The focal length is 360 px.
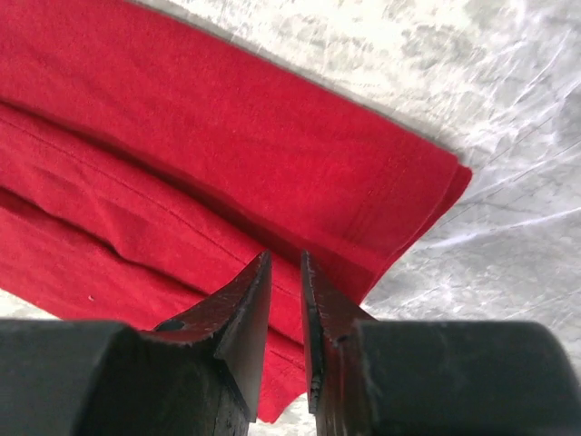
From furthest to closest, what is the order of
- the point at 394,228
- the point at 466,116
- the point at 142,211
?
the point at 142,211 → the point at 394,228 → the point at 466,116

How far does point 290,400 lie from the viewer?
266 mm

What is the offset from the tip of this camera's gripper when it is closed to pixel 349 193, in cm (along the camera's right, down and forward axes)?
(2.7, -2.8, 0.4)

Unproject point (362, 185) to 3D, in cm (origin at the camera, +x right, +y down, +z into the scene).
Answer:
(2.7, -1.3, 14.9)

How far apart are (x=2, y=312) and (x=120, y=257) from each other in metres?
0.189

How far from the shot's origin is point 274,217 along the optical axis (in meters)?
0.174

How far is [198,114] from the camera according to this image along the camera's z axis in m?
0.153

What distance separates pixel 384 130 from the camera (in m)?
0.137

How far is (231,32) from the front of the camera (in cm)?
13.6

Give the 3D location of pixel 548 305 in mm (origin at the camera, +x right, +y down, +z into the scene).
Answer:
(124, 44, 174)

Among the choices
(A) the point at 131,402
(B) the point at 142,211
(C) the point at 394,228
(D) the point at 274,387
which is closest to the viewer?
(A) the point at 131,402

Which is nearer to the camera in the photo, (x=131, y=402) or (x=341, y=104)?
(x=131, y=402)

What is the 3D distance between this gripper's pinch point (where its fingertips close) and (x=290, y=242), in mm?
30

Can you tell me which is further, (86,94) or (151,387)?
(86,94)

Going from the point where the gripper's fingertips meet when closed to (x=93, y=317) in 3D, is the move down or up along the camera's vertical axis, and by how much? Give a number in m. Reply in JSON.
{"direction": "down", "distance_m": 0.058}

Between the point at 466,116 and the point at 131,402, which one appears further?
the point at 466,116

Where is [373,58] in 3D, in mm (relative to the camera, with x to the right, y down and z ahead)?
(28, -58, 130)

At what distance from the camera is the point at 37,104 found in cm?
17.4

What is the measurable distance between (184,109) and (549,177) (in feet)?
0.500

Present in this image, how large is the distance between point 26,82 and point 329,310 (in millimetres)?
182

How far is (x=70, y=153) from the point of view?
0.177 meters

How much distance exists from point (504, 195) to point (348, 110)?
2.95 inches

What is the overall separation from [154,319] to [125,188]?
0.114 metres

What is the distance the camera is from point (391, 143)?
5.41 inches

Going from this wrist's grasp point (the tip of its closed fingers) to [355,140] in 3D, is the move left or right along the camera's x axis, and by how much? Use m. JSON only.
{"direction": "right", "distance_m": 0.028}

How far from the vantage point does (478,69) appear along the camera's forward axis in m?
0.124

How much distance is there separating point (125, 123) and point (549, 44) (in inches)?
6.80
